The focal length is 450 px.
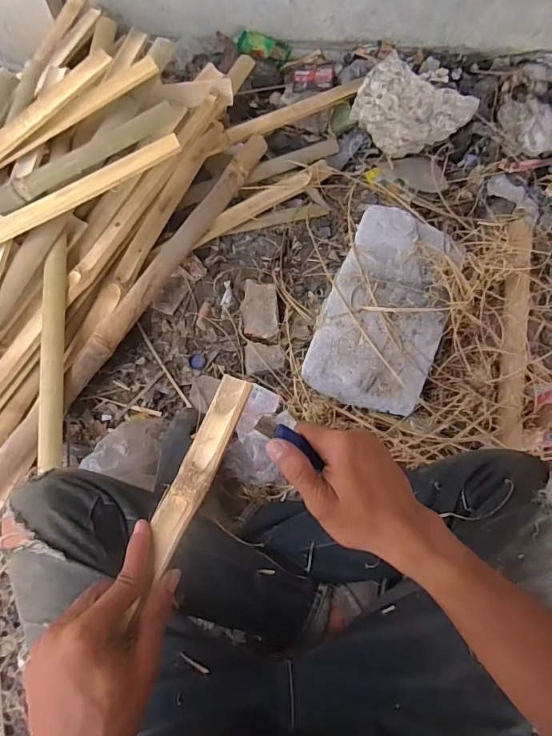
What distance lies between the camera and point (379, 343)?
2.418ft

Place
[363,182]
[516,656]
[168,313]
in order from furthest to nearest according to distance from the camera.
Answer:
1. [363,182]
2. [168,313]
3. [516,656]

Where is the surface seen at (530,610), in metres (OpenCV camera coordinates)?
(0.194, 0.186, 0.343)

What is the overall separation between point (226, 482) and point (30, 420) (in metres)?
0.328

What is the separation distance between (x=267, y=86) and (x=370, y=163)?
288 mm

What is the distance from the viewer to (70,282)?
72.5 cm

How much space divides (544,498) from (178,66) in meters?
1.091

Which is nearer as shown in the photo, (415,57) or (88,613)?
(88,613)

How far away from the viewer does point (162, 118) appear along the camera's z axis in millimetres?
715

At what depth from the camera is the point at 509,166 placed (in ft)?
3.117

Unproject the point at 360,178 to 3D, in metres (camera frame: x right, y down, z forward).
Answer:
(0.178, -0.399, 0.948)

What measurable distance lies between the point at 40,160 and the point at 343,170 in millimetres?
583

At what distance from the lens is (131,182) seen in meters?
0.782

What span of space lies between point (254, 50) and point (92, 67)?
42.4 cm

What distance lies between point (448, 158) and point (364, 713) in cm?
97.4

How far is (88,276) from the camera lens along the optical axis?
0.739m

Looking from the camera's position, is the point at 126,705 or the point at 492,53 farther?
the point at 492,53

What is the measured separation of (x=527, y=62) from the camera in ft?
3.224

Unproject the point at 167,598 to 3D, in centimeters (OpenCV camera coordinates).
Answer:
(-8.4, 17.8, 34.6)

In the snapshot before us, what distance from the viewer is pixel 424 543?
13.61 inches

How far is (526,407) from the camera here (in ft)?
2.413

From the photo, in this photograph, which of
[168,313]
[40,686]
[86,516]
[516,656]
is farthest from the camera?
[168,313]

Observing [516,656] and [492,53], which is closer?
[516,656]
